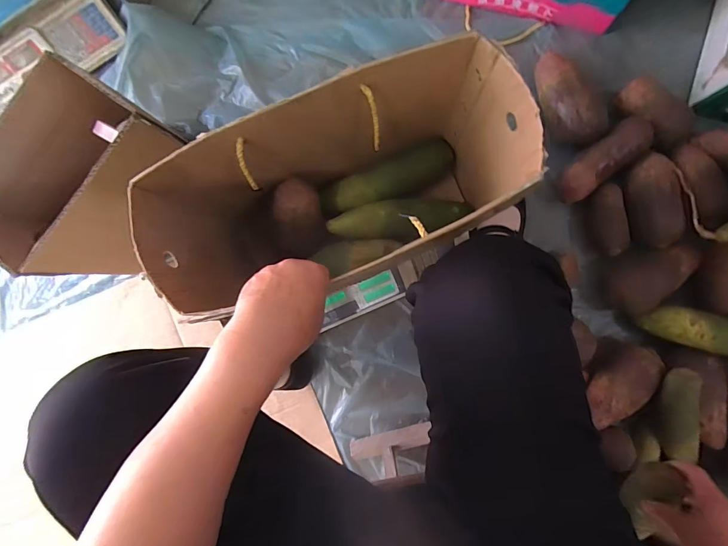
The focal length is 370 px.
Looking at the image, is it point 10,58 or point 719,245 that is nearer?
point 719,245

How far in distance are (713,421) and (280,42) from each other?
1.011 meters

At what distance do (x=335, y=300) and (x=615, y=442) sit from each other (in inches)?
20.61

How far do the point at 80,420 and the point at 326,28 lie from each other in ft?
2.466

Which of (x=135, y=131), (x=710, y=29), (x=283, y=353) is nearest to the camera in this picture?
(x=283, y=353)

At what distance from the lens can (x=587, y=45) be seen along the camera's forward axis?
659 millimetres

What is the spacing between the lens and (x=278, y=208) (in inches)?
19.08

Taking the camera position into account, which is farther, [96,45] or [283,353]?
[96,45]

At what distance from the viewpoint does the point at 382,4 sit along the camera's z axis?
718 millimetres

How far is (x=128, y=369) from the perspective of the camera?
0.976 ft

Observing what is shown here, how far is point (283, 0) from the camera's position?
0.734 metres

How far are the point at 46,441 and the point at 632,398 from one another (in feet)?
2.369

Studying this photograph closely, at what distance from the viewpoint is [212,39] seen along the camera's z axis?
0.715m

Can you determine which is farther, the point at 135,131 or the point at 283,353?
the point at 135,131

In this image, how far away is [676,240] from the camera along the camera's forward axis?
1.969 feet

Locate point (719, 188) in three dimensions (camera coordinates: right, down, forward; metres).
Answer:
(0.574, -0.137, 0.590)

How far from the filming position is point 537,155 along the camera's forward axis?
1.062ft

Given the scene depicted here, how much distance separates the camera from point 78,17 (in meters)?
0.685

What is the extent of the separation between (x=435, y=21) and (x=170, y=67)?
51.6 centimetres

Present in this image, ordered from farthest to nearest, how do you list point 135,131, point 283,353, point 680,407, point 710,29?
point 710,29 → point 680,407 → point 135,131 → point 283,353

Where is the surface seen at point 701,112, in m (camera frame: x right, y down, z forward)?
(0.594, -0.284, 0.643)

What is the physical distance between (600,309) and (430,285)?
524 millimetres

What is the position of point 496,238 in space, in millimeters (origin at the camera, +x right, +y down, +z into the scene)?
(100, -26, 275)
